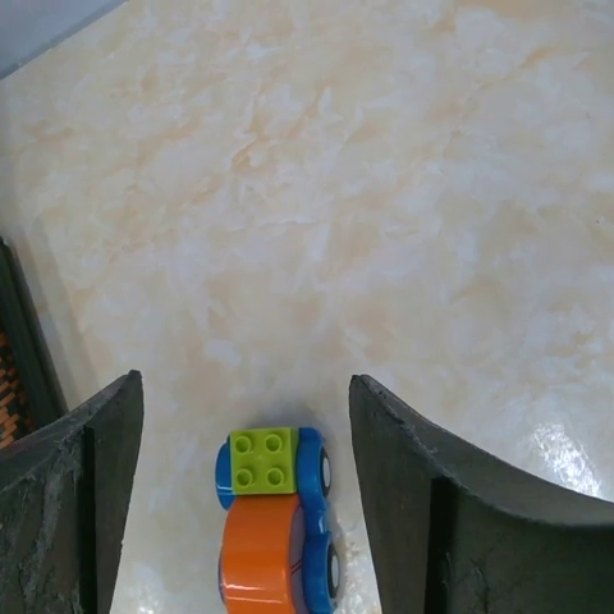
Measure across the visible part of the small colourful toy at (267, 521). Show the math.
Real span ≈ 5.2 cm
Endpoints: (225, 523), (325, 519)
Span in pixels = √((325 - 225)² + (523 - 519)²) = 100 px
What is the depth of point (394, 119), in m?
0.337
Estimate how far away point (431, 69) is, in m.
0.337
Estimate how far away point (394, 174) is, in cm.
32.9
